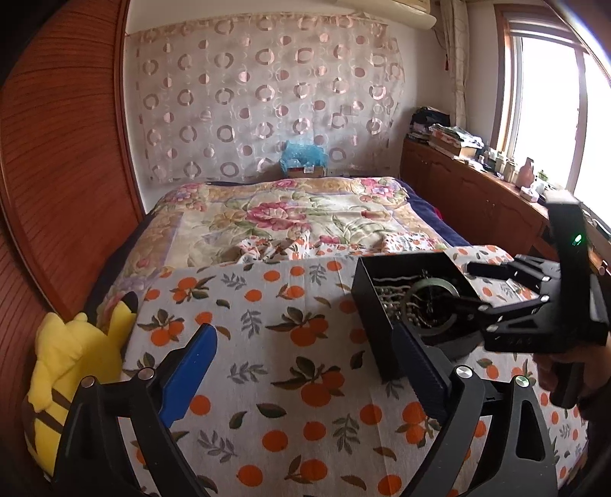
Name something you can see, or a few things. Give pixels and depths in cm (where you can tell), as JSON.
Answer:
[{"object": "flowered quilt", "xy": [283, 218], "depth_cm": 100.8}, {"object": "wooden cabinet", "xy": [477, 199], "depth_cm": 122.2}, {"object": "yellow plush toy", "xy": [73, 356]}, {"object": "wooden wardrobe", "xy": [57, 153]}, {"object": "box", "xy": [374, 302], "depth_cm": 21.8}]

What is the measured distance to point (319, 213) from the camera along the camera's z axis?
1052 mm

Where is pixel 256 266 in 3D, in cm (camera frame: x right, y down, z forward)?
(-6.8, 0.8, 32.3)

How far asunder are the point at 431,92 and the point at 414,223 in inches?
66.74

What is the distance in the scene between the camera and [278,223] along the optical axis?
3.163ft

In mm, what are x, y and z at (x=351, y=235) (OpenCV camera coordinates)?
(182, -96, 906)

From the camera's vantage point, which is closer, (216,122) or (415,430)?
(415,430)

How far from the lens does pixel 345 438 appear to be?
0.155 meters

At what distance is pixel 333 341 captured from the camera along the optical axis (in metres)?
0.236

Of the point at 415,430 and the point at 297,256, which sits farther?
the point at 297,256

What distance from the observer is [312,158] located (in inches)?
71.68

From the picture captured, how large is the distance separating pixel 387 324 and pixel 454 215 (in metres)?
1.704

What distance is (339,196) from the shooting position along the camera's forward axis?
1.202 m

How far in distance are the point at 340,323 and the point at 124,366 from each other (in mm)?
256

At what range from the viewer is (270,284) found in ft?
0.980

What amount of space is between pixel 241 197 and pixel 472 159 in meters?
1.663

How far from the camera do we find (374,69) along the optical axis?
1.426 meters
